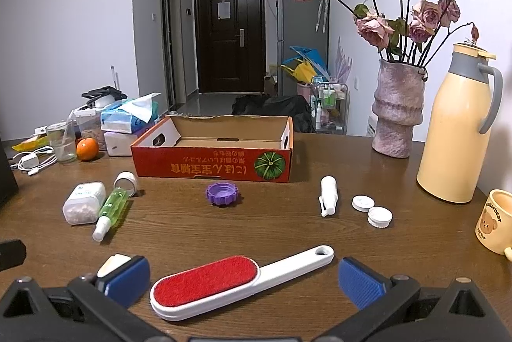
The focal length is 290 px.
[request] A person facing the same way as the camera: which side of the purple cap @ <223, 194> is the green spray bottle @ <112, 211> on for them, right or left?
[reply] left
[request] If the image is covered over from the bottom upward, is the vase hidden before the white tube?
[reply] no
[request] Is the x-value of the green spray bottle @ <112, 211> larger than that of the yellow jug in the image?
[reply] no
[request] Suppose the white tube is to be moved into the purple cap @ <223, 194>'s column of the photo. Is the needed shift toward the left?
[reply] yes
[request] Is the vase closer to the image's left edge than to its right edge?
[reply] no
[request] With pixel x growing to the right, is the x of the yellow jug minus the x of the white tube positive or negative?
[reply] positive
